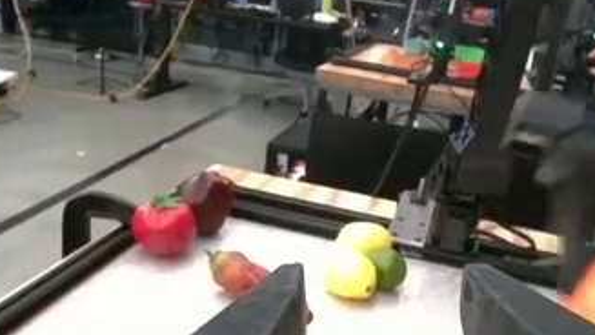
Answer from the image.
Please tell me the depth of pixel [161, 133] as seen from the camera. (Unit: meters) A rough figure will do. 3.65 meters
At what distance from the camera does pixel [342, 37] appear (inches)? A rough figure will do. 145 inches
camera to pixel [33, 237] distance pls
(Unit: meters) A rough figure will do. 2.31 meters
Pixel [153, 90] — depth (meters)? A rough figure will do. 4.55 meters
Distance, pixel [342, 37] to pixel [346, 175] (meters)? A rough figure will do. 1.93 meters
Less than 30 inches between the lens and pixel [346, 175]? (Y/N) N
